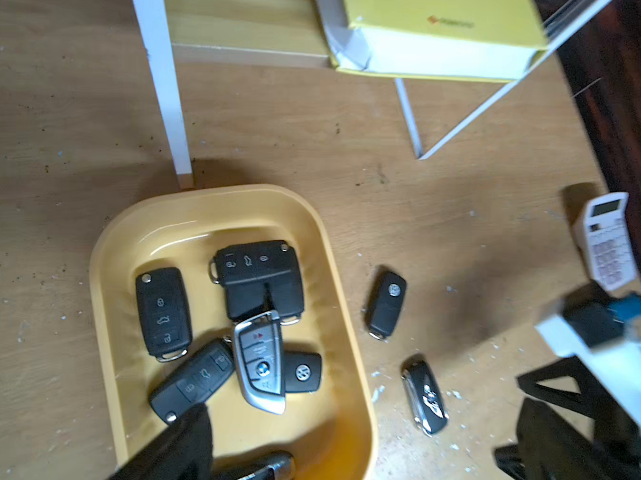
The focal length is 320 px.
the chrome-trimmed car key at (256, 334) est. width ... 1.4 in.
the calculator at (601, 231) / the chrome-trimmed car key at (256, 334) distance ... 22.1 in.
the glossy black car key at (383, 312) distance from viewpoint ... 13.4 in.
